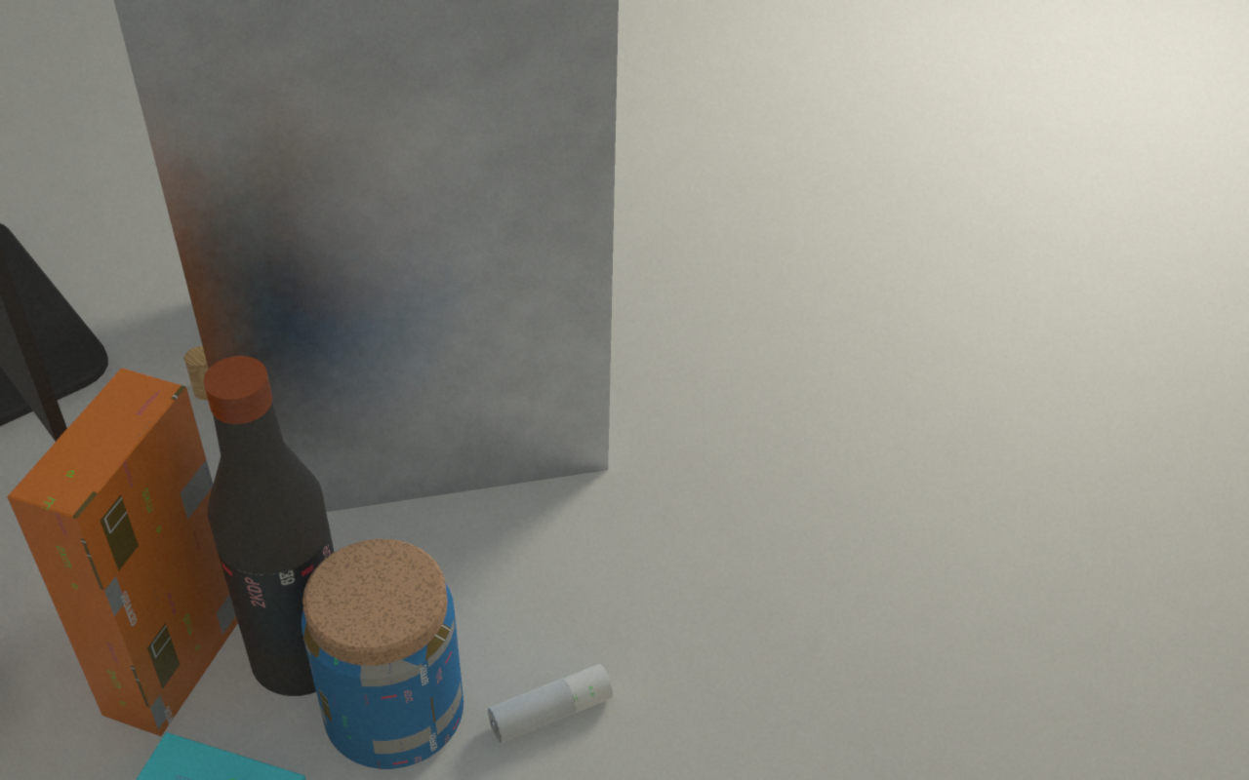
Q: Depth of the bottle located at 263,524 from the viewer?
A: 72.5 cm
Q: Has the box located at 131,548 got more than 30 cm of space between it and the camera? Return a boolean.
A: true
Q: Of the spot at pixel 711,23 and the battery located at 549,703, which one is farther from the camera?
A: the spot at pixel 711,23
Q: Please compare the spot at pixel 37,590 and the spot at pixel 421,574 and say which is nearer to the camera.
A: the spot at pixel 421,574
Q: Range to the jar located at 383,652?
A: 71.7 cm
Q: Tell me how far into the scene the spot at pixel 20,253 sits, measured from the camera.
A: 108.7 cm
